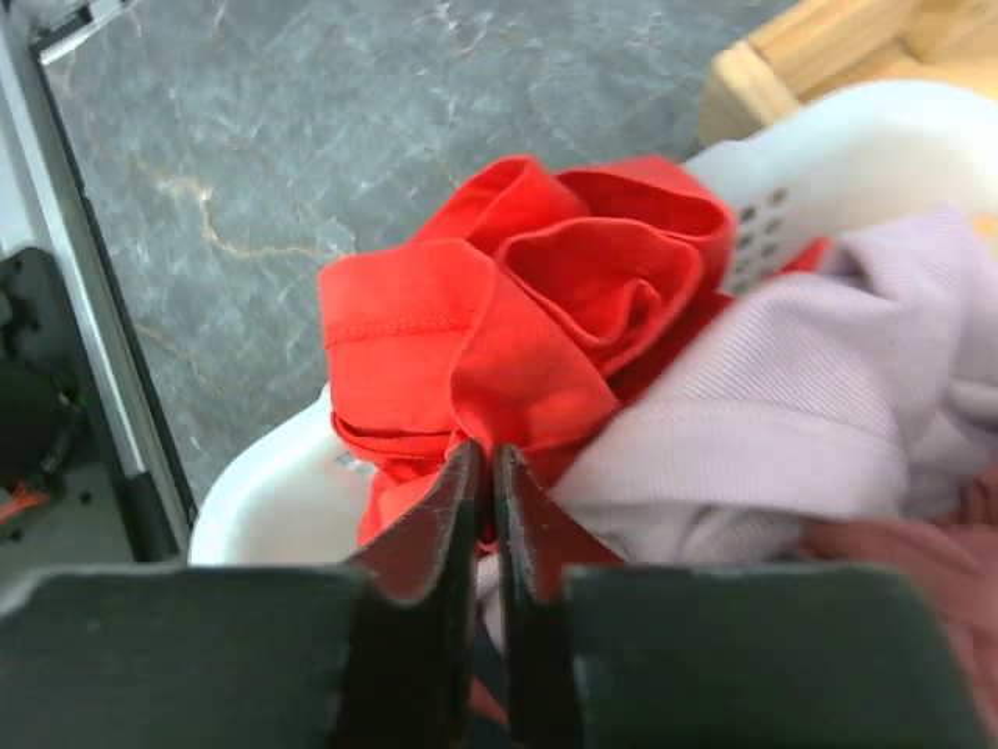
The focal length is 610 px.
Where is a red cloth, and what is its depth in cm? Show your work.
Position in the image: (549, 292)
Opposite edges: (331, 382), (725, 261)
Size in pixels = √((725 − 331)² + (382 − 261)²) = 412 px
Real size ≈ 10.3 cm
Distance from the camera = focal length × real size ÷ size in pixels = 610 × 10.3 ÷ 412 = 15.2 cm
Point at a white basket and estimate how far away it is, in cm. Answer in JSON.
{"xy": [889, 149], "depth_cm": 17.0}
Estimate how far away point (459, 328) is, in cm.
14.4
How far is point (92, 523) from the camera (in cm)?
29.1
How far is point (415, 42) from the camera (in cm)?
32.9
